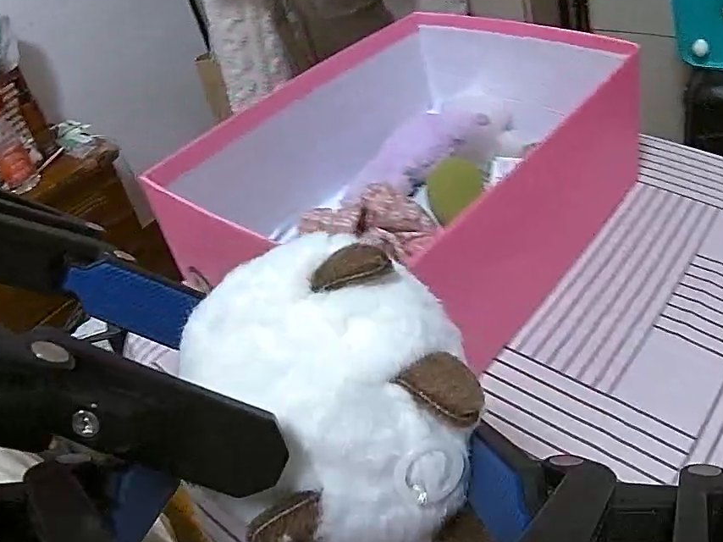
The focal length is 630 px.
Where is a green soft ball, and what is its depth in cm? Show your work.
Pixel: (455, 182)
Endpoints: (430, 208), (474, 164)
Span in pixels = sqrt((474 - 430)^2 + (208 - 164)^2) = 62 px
Real span ≈ 4.2 cm
Distance = focal length * real span / span in pixels = 630 * 4.2 / 62 = 42.7 cm
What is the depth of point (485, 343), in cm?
33.4
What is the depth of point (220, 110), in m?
1.533
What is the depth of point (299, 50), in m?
1.577
